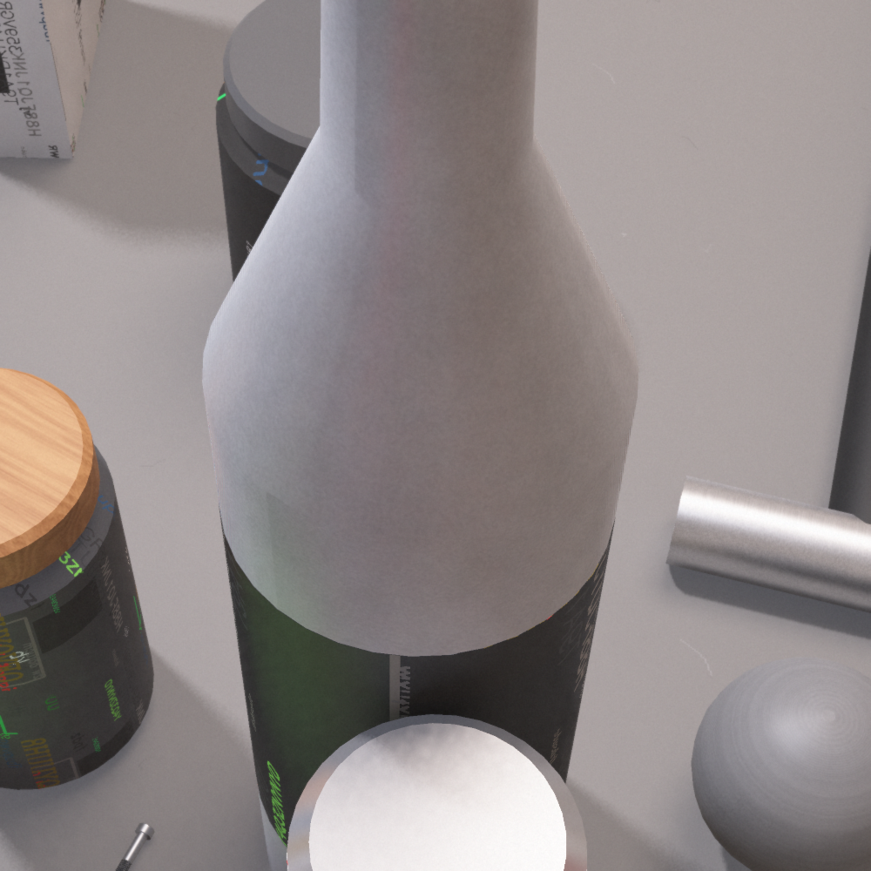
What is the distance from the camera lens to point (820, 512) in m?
0.465

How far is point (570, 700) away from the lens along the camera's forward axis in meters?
0.337

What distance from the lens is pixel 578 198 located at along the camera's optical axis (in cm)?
58.1

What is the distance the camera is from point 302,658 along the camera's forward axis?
30.1 cm

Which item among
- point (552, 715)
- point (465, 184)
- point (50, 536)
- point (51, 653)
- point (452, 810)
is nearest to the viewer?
point (465, 184)

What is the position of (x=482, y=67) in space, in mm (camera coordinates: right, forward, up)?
(6, 217, 49)

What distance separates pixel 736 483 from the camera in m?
0.503

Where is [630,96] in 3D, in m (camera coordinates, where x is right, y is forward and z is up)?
(0.074, 0.616, 0.128)

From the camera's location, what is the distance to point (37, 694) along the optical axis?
39.2cm

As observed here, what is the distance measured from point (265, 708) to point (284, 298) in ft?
0.372

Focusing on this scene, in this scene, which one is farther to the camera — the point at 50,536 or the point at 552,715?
the point at 50,536

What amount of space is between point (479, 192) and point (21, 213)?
1.214 feet

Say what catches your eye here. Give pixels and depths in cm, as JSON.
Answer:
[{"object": "ball", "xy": [789, 766], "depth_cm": 38.5}]

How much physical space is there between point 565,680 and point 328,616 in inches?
2.45

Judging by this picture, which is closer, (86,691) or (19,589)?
(19,589)

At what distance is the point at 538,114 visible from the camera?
0.608 meters

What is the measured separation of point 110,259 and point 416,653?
12.04 inches

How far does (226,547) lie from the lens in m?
0.306
